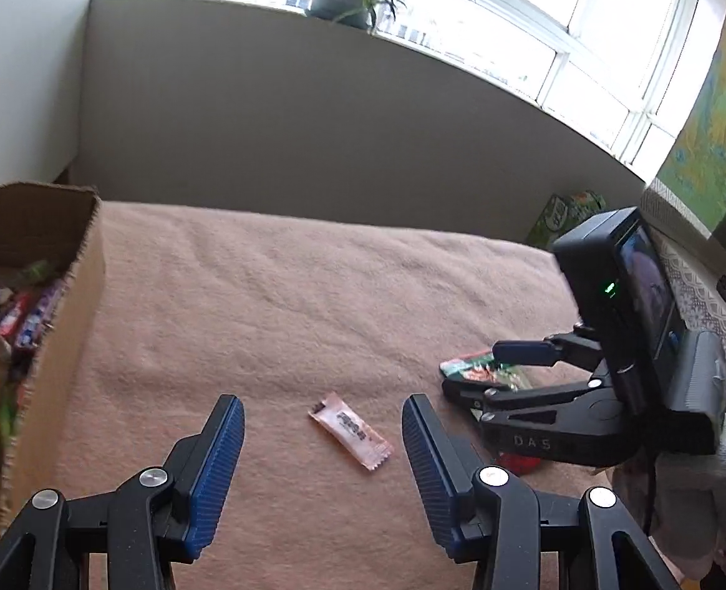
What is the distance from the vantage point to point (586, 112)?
5.275 feet

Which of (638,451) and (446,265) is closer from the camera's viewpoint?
(638,451)

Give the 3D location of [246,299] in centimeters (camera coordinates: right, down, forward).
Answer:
(-7.9, 0.3, 25.3)

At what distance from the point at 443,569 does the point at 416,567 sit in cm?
1.6

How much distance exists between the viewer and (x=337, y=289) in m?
0.294

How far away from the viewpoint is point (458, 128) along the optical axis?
751mm

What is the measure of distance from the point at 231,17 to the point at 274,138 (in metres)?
0.254

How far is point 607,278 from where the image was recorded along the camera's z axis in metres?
0.132

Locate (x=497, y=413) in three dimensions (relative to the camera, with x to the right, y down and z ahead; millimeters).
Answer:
(72, 61, 188)

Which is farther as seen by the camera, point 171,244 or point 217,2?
point 217,2

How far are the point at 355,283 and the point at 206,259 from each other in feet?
0.383

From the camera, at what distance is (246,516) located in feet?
0.504

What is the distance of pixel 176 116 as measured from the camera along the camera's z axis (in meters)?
0.589

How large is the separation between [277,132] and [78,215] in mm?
550

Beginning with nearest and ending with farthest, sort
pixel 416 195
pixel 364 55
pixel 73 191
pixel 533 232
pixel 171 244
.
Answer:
pixel 73 191 → pixel 171 244 → pixel 364 55 → pixel 416 195 → pixel 533 232

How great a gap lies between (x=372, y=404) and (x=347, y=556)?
3.77 inches

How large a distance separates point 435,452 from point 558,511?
35 millimetres

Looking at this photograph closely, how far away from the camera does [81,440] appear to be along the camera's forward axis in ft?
0.469

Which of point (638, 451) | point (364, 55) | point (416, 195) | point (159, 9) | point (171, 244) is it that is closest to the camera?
point (638, 451)

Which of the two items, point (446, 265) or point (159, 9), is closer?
point (446, 265)

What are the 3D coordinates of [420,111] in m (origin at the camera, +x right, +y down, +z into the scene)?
(0.122, -0.370, 0.709)

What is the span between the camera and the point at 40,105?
1.194 ft

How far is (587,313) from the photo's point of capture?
0.143 meters
